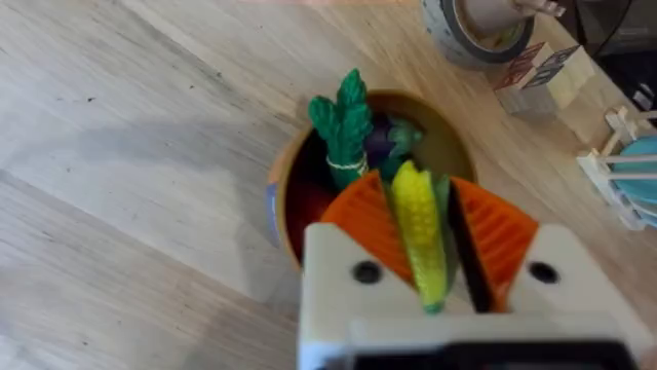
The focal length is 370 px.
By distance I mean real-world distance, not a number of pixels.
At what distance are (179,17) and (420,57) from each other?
0.746ft

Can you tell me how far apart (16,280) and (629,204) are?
22.94 inches

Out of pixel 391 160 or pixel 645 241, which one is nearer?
pixel 391 160

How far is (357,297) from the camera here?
4.24 inches

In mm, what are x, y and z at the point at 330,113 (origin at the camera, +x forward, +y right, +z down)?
(207, 2, -42)

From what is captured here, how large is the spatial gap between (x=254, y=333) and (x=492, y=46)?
0.350 metres

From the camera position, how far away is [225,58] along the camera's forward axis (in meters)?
0.310

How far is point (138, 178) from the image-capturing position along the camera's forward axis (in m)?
0.280

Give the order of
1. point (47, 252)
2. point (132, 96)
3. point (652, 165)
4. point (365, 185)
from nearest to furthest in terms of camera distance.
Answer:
point (365, 185)
point (47, 252)
point (132, 96)
point (652, 165)

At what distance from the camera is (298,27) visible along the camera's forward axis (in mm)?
335

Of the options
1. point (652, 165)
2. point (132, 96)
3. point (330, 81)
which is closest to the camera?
point (132, 96)

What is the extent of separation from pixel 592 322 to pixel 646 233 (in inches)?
20.15

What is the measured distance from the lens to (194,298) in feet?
0.942

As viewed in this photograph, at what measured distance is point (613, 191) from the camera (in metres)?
0.431

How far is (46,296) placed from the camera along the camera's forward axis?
0.255 m

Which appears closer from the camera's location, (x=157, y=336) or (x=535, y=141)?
(x=157, y=336)

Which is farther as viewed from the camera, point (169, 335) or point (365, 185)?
point (169, 335)

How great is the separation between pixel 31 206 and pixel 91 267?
0.189 ft

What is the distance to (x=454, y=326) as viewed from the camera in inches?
3.73

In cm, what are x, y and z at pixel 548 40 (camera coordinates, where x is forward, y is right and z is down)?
(44.1, 26.3, -17.5)

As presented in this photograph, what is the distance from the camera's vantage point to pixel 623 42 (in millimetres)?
1797

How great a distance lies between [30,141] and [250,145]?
15.2cm

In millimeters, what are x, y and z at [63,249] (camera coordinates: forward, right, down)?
(260, -183, 42)
